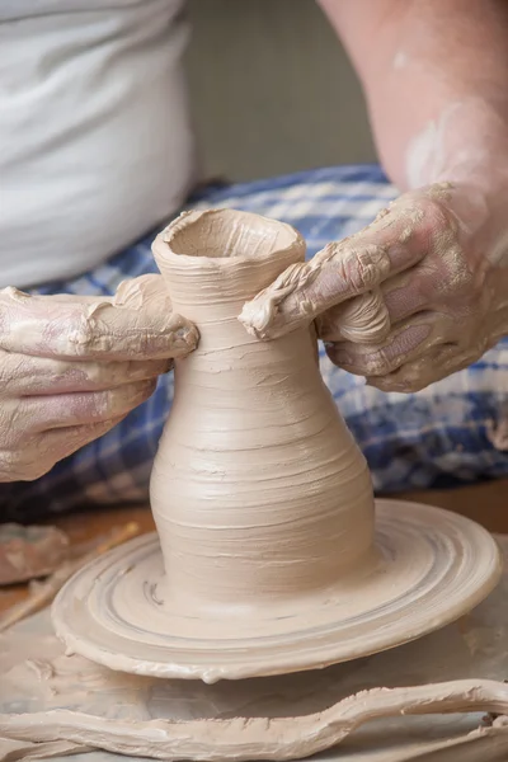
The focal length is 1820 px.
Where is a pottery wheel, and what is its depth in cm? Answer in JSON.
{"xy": [296, 630], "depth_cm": 103.6}
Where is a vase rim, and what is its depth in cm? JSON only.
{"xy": [221, 253], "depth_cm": 110.3}
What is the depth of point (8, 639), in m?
1.177
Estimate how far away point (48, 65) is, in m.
1.377
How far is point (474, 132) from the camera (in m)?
1.238
